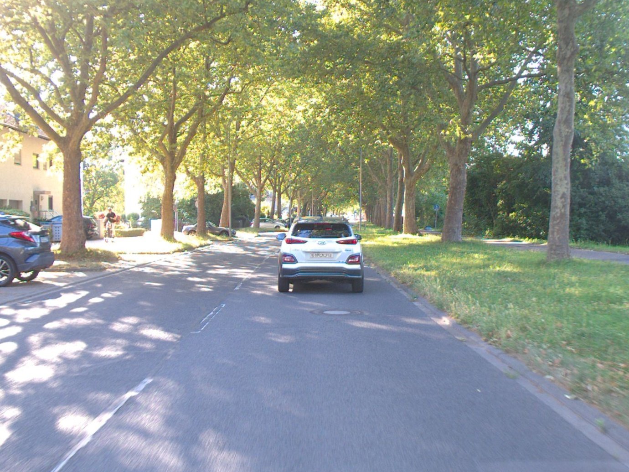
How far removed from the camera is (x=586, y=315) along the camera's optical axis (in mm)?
9630

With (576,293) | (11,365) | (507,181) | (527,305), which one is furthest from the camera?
(507,181)

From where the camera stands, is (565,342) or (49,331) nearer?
(565,342)

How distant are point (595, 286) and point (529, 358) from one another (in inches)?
203

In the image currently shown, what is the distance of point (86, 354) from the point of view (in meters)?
8.46

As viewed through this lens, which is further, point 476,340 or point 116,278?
point 116,278

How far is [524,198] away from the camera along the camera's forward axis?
146 ft

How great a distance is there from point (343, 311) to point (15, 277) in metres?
7.85

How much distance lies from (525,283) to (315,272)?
13.4 feet

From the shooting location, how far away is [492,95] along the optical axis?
35888 millimetres

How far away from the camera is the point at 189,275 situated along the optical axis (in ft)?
65.4

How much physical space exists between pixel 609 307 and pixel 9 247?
12.1 m

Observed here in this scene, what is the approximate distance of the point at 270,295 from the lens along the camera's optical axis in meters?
14.9

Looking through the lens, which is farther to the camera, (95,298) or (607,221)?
(607,221)

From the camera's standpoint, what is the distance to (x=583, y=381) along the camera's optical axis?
21.5ft

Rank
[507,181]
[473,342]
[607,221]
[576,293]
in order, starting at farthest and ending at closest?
[507,181] → [607,221] → [576,293] → [473,342]

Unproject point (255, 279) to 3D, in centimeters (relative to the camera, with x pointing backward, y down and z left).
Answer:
(-1852, 105, 149)

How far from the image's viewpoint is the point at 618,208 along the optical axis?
40459mm

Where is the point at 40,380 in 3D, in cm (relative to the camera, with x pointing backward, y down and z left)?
(-708, 131, 262)

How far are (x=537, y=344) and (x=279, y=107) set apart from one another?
52022 mm

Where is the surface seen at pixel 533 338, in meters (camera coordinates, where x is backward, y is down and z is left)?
(-8.74, 1.16, -2.59)

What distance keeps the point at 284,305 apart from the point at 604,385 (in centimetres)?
747

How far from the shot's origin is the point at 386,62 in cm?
2975
